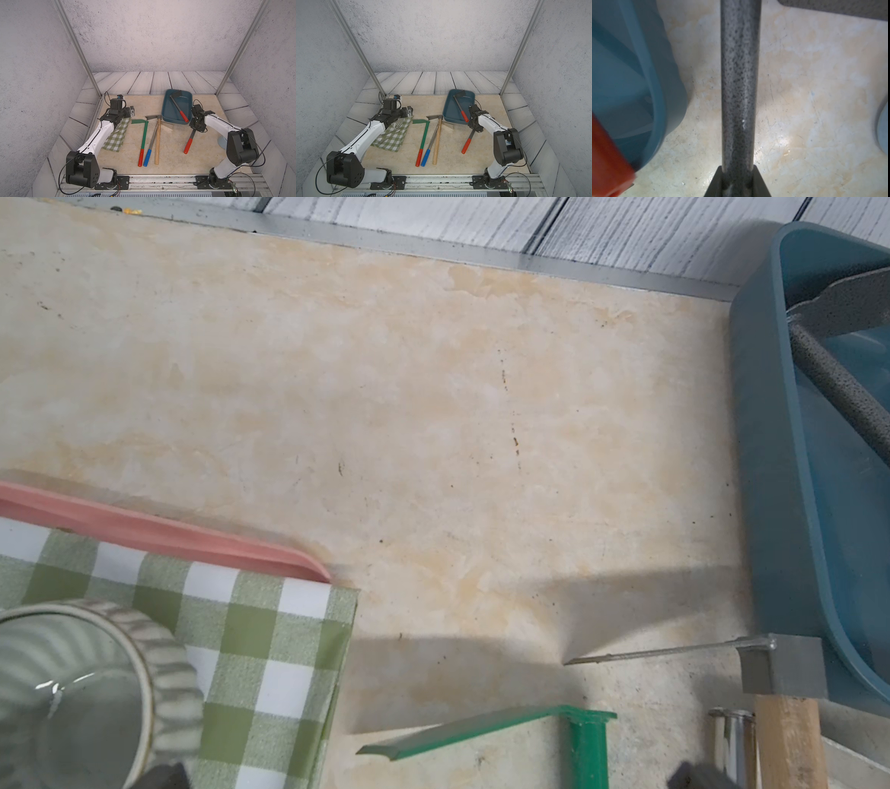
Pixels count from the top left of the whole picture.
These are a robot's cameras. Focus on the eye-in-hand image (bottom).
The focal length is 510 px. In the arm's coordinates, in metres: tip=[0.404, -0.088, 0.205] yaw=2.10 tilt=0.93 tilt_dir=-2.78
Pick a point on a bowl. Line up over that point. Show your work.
Bowl: pixel (34, 742)
Spot straight below the gripper: (336, 759)
Offset right in the image ≈ -0.138 m
Offset up in the image ≈ 0.007 m
Image right, in the arm's axes = (cos(yaw), sin(yaw)) = (cos(2.10), sin(2.10)) = (-0.505, 0.863)
Image up, in the arm's axes = (-sin(yaw), cos(yaw)) = (-0.863, -0.505)
Move = offset right * image right + offset up * image up = -0.138 * (-0.505, 0.863) + 0.007 * (-0.863, -0.505) = (0.064, -0.123) m
Target = tip + move = (0.404, -0.088) + (0.064, -0.123) = (0.468, -0.211) m
Length of the move = sqrt(0.064^2 + (-0.123)^2) = 0.139 m
Lined up already (within 0.02 m)? 0.139 >= 0.02, so no
